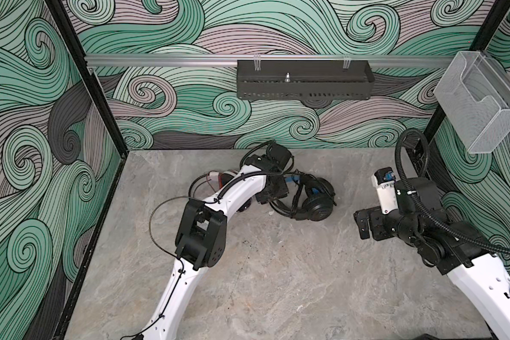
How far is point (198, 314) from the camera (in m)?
0.84
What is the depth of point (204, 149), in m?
1.25
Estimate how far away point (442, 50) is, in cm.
98.2
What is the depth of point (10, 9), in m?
0.72
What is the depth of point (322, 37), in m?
0.95
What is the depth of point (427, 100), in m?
1.12
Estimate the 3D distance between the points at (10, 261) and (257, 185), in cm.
59.2
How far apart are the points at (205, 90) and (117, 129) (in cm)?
39.5
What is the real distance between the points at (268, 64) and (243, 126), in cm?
29.1
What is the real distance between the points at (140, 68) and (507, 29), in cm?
108.8
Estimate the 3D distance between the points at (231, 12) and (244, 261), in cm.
73.0
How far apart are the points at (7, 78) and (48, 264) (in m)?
0.48
